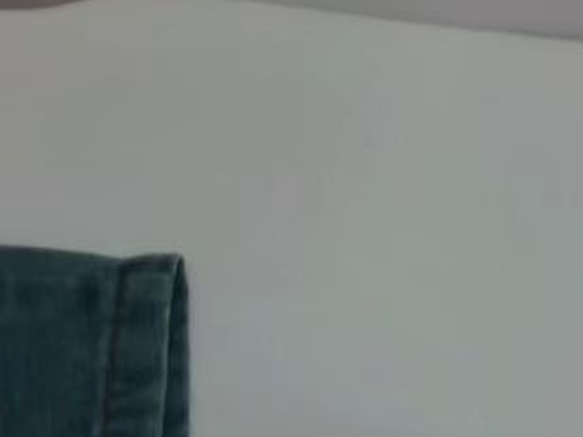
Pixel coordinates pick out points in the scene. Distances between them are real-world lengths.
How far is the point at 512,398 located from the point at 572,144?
0.118m

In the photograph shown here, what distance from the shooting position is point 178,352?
1.125 feet

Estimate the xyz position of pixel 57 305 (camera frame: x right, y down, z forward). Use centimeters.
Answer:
(-7.0, 2.6, 35.1)

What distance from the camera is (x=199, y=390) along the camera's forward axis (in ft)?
1.106

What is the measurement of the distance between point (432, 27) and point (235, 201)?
123 mm

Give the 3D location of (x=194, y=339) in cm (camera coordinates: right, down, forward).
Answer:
(-2.9, 3.7, 34.9)

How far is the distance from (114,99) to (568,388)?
18.8 centimetres

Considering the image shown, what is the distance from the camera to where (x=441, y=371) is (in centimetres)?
34.8

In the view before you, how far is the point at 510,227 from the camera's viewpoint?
0.389 meters

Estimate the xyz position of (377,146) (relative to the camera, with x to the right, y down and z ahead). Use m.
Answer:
(0.031, -0.026, 0.411)

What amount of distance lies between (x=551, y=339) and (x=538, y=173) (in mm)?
74

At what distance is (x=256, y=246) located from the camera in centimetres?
37.5

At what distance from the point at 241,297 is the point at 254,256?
1.8cm

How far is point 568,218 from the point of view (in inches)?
15.55

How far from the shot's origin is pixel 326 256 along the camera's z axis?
0.375 m

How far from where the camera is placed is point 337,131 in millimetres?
414

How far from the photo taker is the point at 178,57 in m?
0.432

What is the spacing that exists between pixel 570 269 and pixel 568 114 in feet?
0.252
